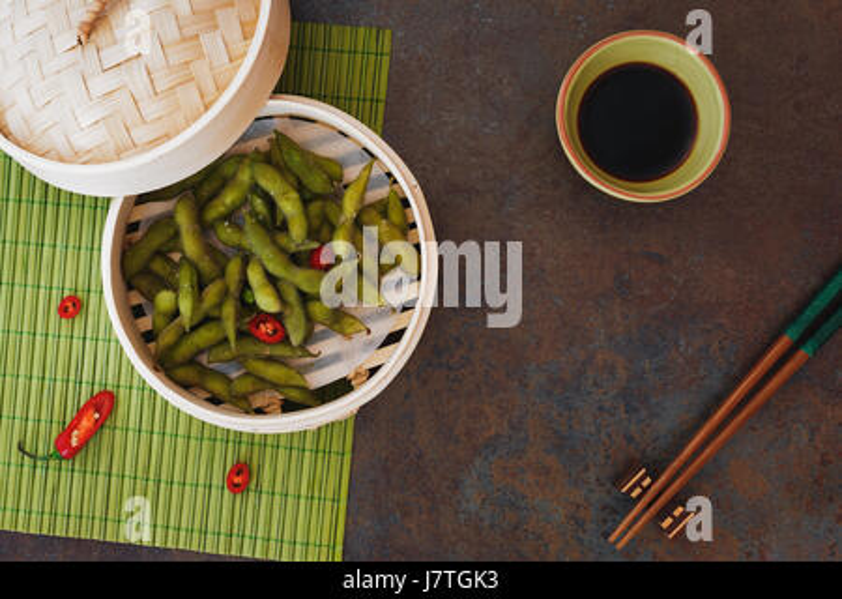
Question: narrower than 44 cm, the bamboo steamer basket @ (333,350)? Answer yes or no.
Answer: Yes

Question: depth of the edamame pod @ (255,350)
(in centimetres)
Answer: Around 50.5 cm

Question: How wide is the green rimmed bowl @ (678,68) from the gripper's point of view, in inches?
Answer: Around 3.6 in

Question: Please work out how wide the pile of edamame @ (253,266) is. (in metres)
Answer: Around 0.146 m

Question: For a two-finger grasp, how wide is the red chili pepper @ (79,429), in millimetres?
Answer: Around 13 mm

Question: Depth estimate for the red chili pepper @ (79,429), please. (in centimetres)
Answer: Around 52.8 cm

